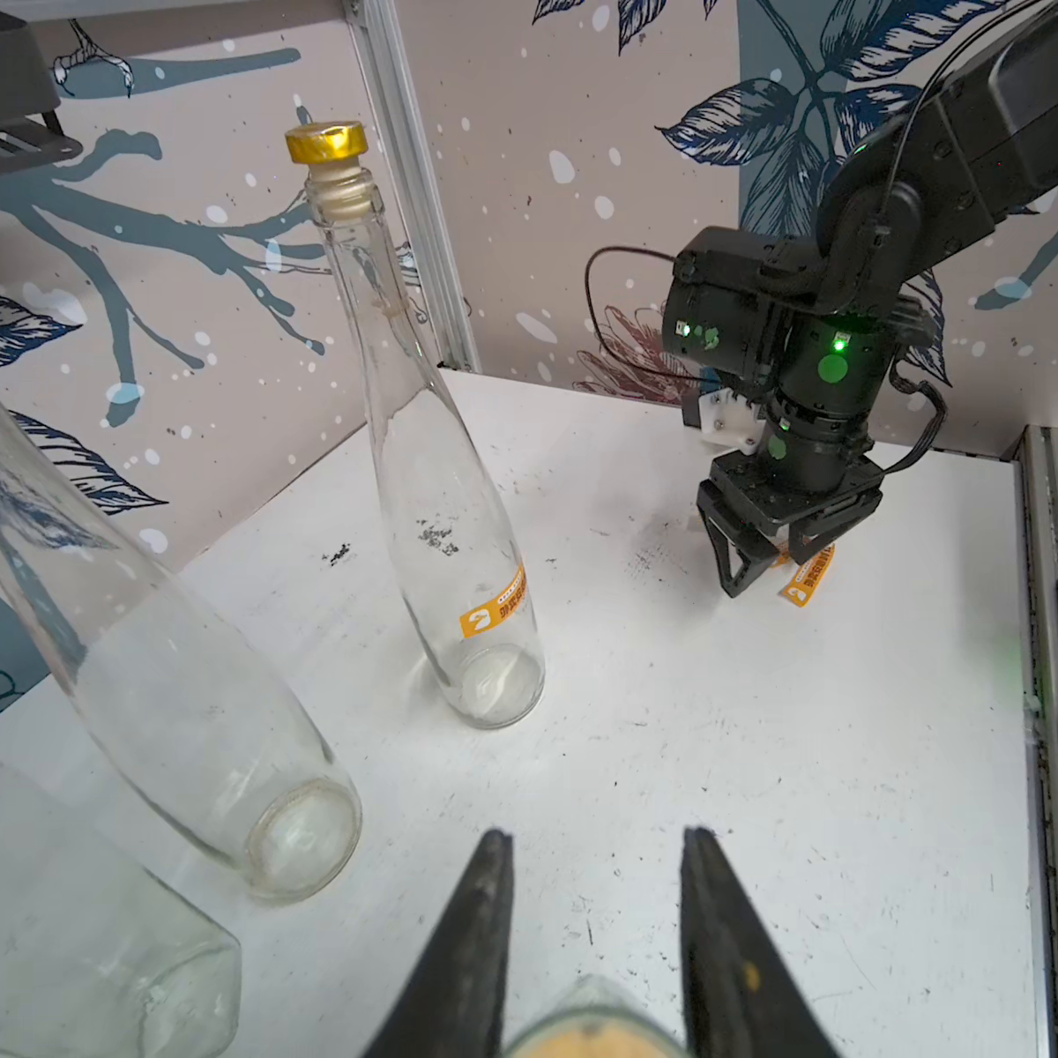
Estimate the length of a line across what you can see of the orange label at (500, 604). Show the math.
Actual size ≈ 4.7 cm
Edge pixels: (464, 635), (526, 582)
Size in the image = √((526 − 464)² + (635 − 582)²) = 82 px
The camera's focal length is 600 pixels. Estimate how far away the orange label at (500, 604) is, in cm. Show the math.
Distance = focal length × actual size / size in the image = 600 × 4.7 / 82 = 34.4 cm
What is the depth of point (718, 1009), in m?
0.064
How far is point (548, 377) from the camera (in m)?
0.866
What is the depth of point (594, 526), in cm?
56.7
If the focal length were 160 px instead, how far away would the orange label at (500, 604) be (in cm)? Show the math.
Distance = focal length × actual size / size in the image = 160 × 4.7 / 82 = 9.2 cm
